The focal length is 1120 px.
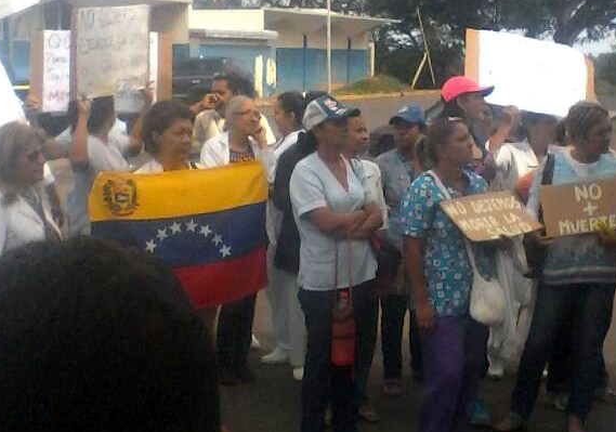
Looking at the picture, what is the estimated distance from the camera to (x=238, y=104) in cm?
643

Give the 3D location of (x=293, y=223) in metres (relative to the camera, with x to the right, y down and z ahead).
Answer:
(-0.08, 0.04, 6.10)

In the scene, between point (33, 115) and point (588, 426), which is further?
point (33, 115)

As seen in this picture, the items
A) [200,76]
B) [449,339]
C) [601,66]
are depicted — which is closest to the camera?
[449,339]

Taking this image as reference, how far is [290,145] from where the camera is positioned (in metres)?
6.16

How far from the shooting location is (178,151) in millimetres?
5565

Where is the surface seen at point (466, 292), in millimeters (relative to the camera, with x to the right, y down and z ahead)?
(729, 354, 5144)

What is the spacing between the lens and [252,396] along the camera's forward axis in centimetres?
644

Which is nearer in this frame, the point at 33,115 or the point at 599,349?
the point at 599,349

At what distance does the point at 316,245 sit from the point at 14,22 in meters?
30.6

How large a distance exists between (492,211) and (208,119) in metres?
2.85

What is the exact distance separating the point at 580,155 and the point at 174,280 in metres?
4.76

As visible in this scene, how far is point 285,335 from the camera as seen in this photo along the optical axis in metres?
7.15

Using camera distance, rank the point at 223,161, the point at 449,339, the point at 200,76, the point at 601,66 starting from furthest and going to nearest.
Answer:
the point at 601,66, the point at 200,76, the point at 223,161, the point at 449,339

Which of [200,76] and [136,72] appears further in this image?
[200,76]

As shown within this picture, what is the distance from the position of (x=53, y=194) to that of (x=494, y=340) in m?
2.21

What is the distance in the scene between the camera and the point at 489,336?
6047mm

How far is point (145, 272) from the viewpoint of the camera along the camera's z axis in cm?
113

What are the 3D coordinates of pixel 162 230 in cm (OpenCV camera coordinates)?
(-71, 7, 552)

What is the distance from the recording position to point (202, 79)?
84.7 ft

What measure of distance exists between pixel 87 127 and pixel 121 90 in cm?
50

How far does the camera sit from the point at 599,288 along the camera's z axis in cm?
554

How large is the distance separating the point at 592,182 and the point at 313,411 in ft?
5.82
